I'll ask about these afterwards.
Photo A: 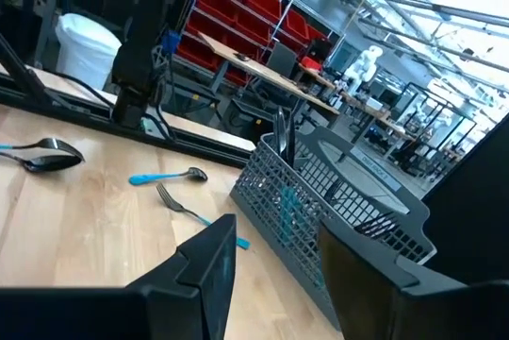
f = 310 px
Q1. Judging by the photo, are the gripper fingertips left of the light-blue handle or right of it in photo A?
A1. right

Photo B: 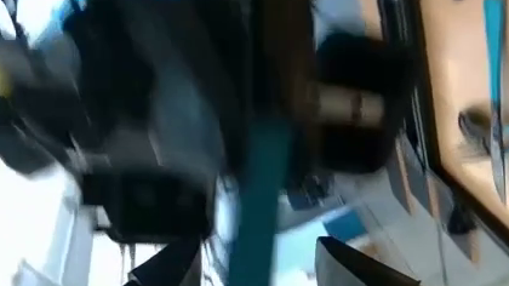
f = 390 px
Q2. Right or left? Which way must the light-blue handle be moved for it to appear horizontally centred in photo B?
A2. left

